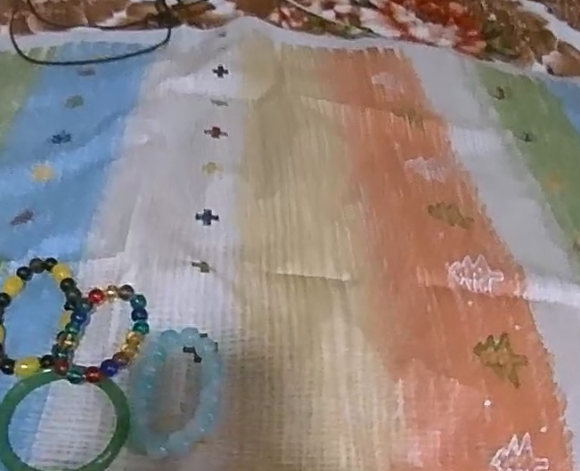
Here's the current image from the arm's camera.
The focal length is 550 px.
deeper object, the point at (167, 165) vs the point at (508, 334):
the point at (167, 165)
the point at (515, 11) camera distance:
76cm
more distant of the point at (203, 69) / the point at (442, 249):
the point at (203, 69)
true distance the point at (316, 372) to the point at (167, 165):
22cm
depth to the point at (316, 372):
30cm
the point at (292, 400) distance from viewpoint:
28cm
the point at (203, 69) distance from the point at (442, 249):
32cm
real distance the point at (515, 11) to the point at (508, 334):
64cm
